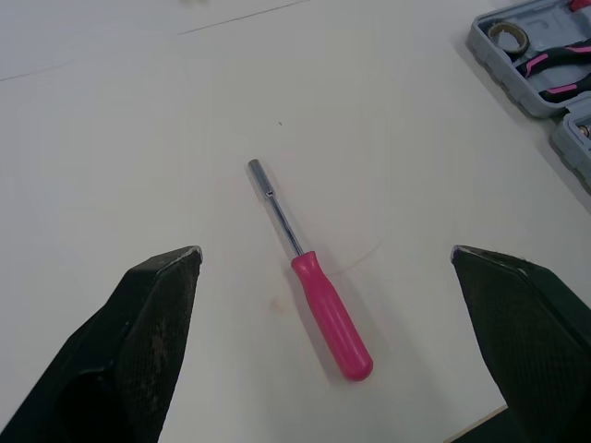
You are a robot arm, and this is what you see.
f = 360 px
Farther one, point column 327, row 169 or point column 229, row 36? My answer is point column 229, row 36.
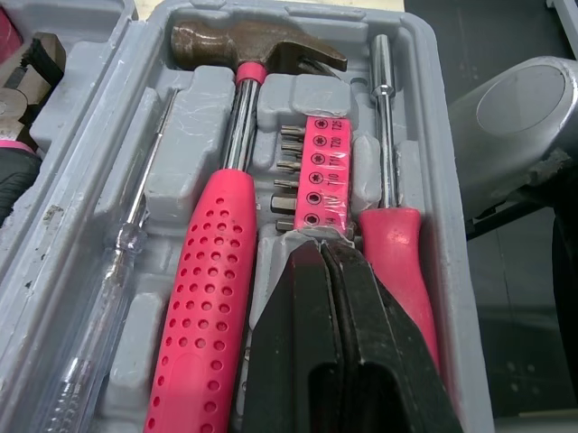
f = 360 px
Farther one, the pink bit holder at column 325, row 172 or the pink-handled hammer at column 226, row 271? My answer is the pink bit holder.
